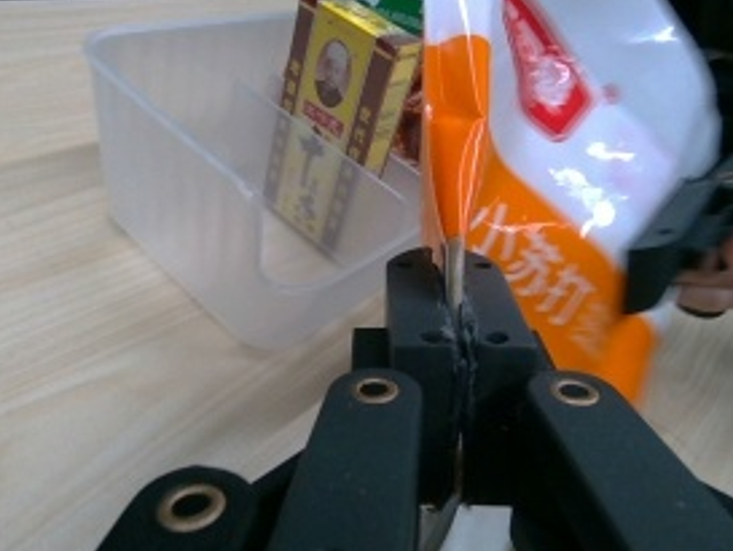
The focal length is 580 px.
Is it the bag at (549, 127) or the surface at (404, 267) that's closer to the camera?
The surface at (404, 267)
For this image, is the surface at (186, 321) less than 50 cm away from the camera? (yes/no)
Yes
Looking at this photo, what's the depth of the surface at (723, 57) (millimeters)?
212 mm
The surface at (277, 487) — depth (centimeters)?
6.4 cm
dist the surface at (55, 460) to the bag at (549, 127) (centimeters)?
19.9 cm
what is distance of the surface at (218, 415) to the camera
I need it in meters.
0.241 m
